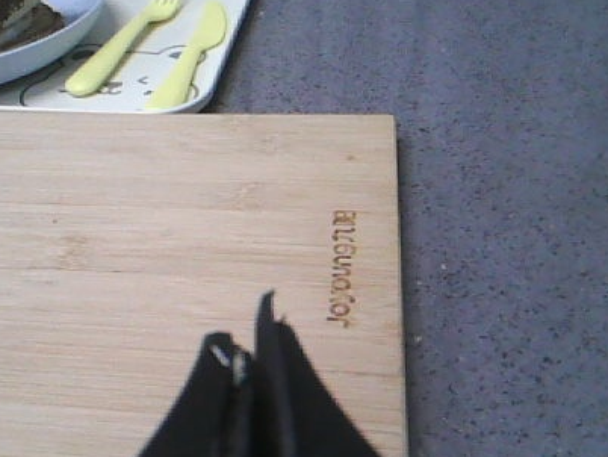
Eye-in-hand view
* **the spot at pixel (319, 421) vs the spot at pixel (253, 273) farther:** The spot at pixel (253, 273).
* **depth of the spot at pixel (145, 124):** 402 mm.
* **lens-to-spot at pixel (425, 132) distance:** 419 mm.
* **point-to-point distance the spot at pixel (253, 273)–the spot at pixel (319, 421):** 225 mm.
